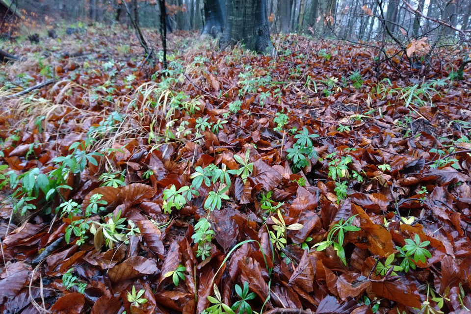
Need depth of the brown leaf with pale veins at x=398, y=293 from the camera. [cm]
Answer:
That's 34.1 cm.
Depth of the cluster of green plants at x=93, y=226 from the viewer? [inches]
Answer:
Roughly 16.8 in.
